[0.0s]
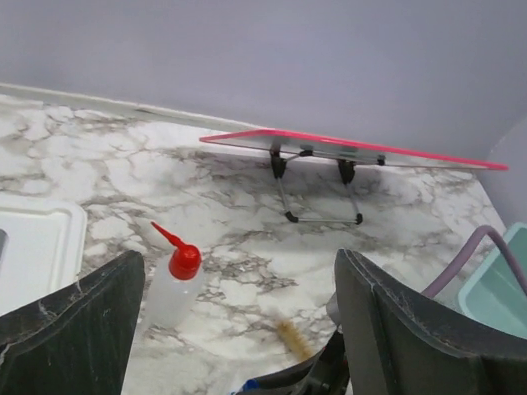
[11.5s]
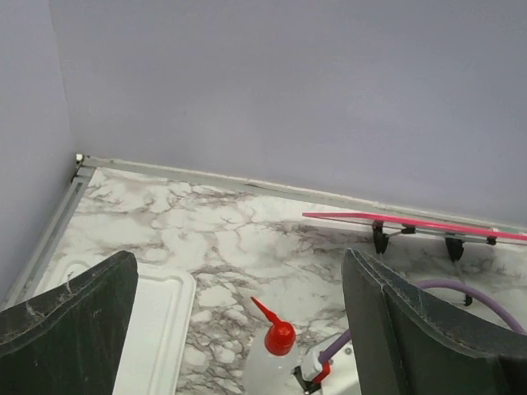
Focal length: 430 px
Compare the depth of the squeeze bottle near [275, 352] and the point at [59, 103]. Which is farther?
point at [59, 103]
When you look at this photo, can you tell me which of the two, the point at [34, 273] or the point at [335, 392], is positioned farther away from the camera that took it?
point at [34, 273]
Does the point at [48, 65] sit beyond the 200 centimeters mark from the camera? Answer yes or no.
No
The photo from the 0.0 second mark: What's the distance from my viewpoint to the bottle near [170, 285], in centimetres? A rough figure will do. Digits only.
49
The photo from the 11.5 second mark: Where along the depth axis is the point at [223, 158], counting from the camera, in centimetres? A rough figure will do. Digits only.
85
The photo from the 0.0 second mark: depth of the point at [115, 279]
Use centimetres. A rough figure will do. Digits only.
12
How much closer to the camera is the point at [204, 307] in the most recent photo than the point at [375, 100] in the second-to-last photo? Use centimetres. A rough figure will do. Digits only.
23
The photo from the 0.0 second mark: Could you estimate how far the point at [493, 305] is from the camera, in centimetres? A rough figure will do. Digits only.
79
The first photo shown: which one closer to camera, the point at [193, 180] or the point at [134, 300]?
point at [134, 300]
